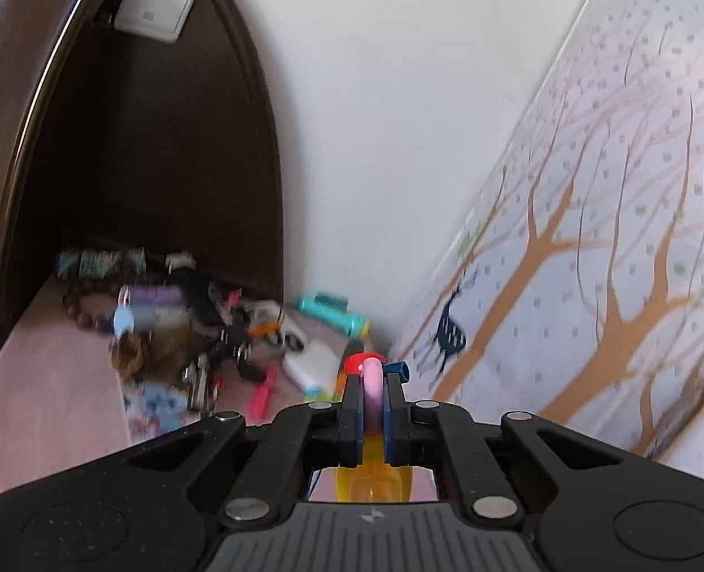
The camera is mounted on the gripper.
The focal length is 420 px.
### Where along the depth axis is the spot at (333, 5), counting from the camera? Use cm. No need to be exact.
44

### For the spot at (204, 271) and the spot at (447, 445), how much farther from the camera is the first? Use cm. No need to be exact.
47

### From the camera, how far is the spot at (503, 280)? Use cm. No need to be exact.
42

### I need to know: is the spot at (130, 459) nearer the camera than the spot at (205, 12) is?
yes

### Say the depth of the spot at (299, 55). Use cm. No need to be exact.
46

### How far is the spot at (130, 459) located from the spot at (333, 5)? Use cm. No need to be exact.
52

### I'm wondering how far the spot at (299, 55) is from the spot at (205, 12). Use cm. No need to be exact.
13

